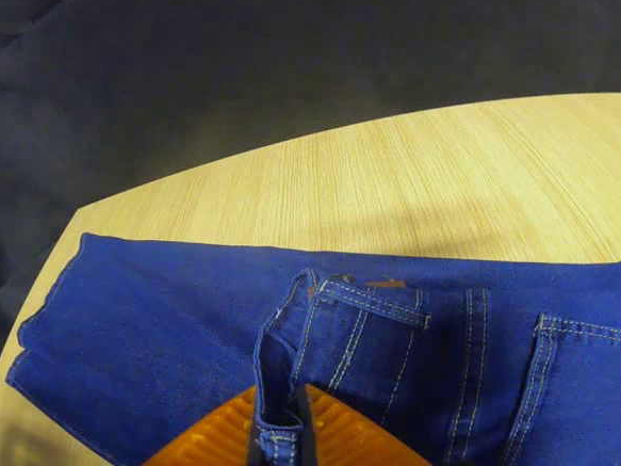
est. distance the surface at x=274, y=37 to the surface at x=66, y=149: 0.302 metres
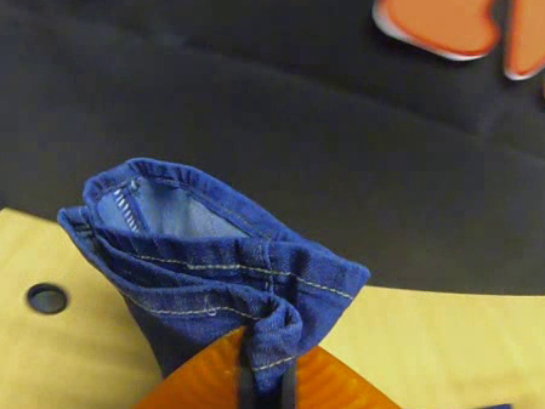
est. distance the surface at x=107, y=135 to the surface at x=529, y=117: 0.524 metres
